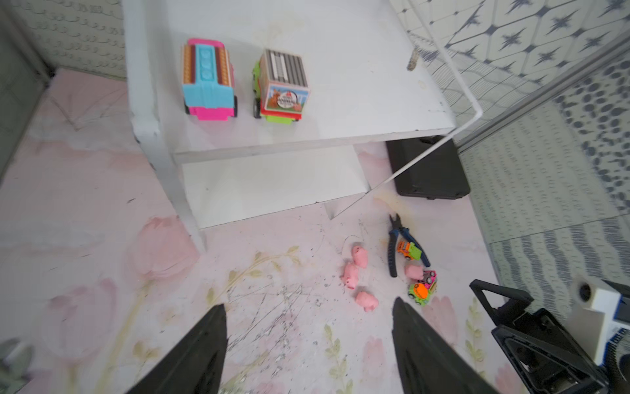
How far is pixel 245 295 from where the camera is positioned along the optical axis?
1.345 ft

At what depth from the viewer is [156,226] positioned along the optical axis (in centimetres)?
40.1

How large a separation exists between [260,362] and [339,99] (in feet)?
1.355

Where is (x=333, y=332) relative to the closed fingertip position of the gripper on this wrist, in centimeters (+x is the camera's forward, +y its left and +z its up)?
(34.3, -4.6, -21.1)

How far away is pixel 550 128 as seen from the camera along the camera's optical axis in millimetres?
626

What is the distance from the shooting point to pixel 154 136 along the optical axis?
0.355 feet

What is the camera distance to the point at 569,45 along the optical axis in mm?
518

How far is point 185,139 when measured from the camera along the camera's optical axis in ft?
0.434

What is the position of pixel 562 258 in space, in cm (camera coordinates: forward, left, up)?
(58.5, -66.7, -16.5)

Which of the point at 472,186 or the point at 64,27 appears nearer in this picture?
the point at 64,27

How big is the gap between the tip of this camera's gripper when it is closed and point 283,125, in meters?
0.118

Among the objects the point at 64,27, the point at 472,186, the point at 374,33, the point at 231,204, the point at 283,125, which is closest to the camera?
the point at 283,125

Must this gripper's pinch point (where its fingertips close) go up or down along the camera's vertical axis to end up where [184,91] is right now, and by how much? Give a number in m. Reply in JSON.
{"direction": "up", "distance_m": 0.099}

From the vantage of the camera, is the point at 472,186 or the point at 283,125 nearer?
the point at 283,125

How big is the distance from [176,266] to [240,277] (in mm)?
111

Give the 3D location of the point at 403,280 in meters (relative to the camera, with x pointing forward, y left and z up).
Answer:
(0.537, -0.226, -0.202)

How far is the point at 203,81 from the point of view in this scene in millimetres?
112

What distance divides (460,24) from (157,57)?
0.564m

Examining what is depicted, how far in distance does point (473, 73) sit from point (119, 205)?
834 mm

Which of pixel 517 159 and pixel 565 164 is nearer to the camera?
pixel 565 164

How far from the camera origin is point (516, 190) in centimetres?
69.1

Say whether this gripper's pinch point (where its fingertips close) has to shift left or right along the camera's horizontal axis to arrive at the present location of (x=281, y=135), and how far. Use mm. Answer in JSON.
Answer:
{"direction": "left", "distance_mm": 21}

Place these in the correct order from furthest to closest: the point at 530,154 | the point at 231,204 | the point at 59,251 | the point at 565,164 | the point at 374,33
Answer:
the point at 530,154 → the point at 565,164 → the point at 59,251 → the point at 231,204 → the point at 374,33

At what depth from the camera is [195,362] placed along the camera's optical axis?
7.1 cm

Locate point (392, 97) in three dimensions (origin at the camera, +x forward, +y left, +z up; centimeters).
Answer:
(22.1, -8.2, 8.9)

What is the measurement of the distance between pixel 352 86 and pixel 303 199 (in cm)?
17.7

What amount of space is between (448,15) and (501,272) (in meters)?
0.721
